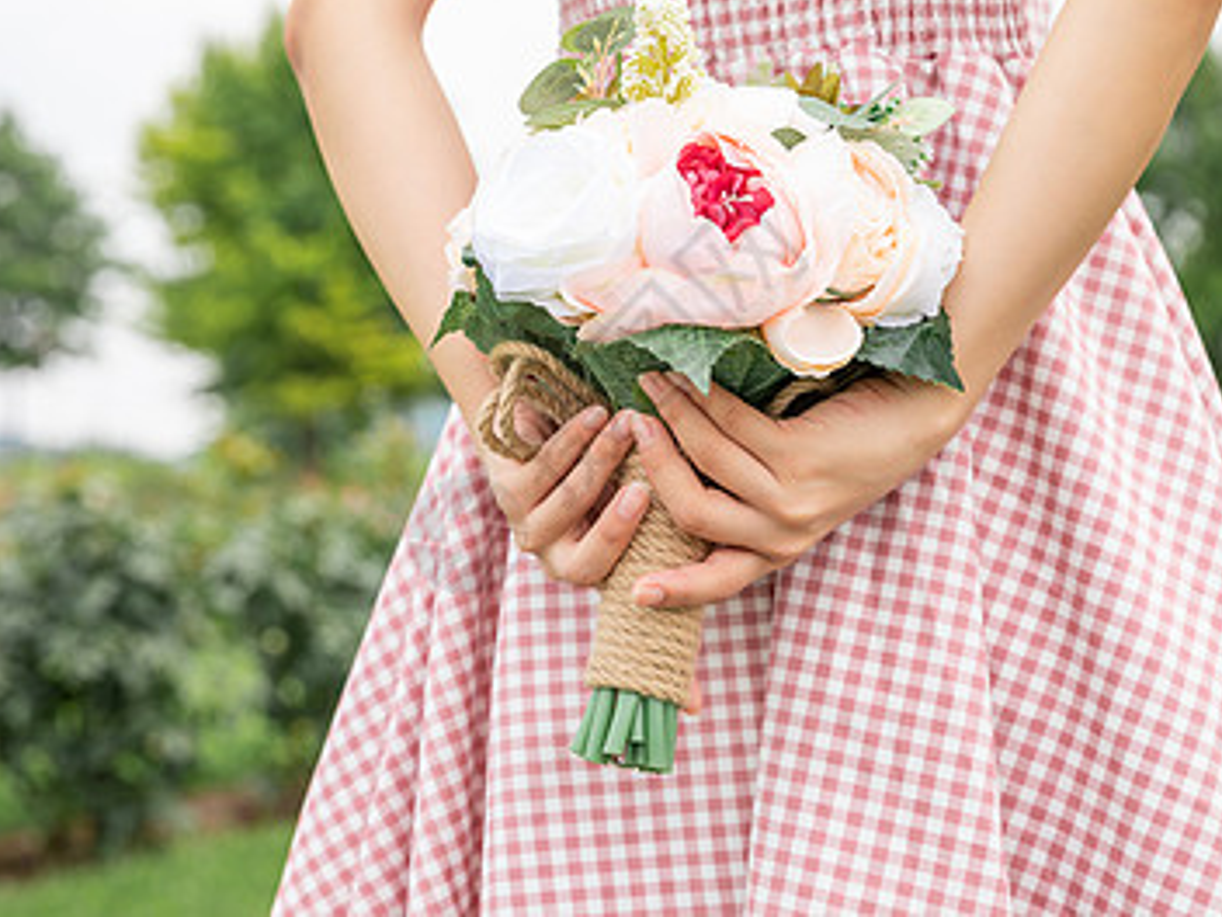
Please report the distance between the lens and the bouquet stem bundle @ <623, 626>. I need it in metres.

1.108 m.

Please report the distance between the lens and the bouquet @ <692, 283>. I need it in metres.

1.030 m.

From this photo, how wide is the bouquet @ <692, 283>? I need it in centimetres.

23.3 cm.

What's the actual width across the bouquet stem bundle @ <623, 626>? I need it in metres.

0.052 m.

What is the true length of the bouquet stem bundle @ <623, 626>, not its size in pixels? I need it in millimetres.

213 mm.

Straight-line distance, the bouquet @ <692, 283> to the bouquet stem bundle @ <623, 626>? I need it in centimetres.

18.1 cm.

